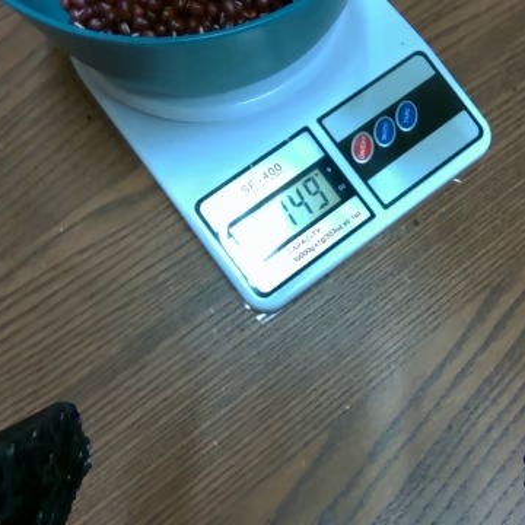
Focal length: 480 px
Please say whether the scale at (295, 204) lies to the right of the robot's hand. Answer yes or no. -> no
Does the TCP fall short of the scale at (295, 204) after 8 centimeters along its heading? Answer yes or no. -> yes
